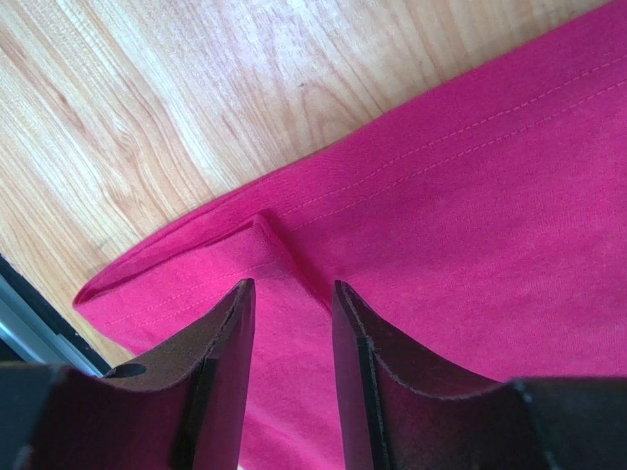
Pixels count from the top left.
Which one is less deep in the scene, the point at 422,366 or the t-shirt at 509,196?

Looks like the point at 422,366.

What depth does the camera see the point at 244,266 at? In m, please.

The point at 244,266 sits about 0.161 m away.

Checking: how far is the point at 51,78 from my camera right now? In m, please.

Maybe 0.142 m.

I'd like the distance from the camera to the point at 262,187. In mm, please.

146 mm, roughly.

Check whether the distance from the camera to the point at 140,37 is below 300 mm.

Yes.

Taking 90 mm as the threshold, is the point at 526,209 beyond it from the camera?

Yes.

